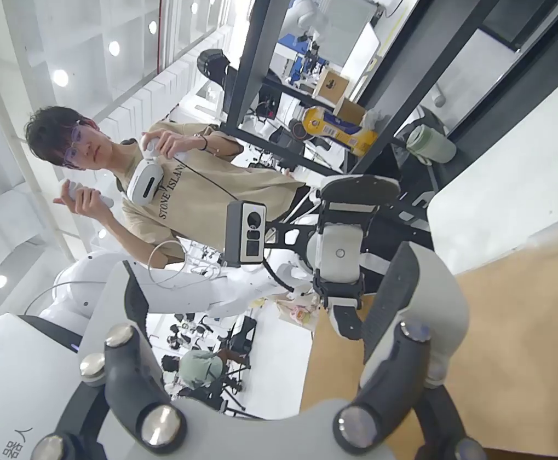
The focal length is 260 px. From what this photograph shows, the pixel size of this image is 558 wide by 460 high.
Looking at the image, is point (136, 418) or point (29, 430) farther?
point (29, 430)

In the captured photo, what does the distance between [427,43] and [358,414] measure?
2.368 ft

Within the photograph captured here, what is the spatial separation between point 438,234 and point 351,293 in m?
0.297

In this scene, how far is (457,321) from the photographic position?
7.4cm

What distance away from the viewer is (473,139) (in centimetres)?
81.0

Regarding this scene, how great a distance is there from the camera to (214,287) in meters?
0.572

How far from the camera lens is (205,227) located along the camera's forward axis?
0.869m

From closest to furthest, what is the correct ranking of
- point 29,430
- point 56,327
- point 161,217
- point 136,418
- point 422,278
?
point 136,418
point 422,278
point 29,430
point 56,327
point 161,217

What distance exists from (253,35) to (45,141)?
0.688 m

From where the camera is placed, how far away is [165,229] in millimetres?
881

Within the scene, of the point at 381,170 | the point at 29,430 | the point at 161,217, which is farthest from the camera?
the point at 381,170

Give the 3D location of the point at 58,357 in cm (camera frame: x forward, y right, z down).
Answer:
(29.2, -26.2, 15.3)

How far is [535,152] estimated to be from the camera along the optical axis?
13.99 inches

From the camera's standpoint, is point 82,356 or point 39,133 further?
point 39,133

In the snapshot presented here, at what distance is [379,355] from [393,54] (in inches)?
34.73

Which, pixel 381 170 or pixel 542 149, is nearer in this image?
pixel 542 149

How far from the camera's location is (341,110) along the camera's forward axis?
0.742m

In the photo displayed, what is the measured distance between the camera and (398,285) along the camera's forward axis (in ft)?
0.286

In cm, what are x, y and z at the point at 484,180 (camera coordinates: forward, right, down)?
(42.6, 32.9, -7.7)

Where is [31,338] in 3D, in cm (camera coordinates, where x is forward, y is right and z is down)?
(29.4, -30.0, 13.3)

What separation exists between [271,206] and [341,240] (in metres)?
0.645

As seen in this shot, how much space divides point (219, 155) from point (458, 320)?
96.7 centimetres

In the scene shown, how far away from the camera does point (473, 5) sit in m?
0.421
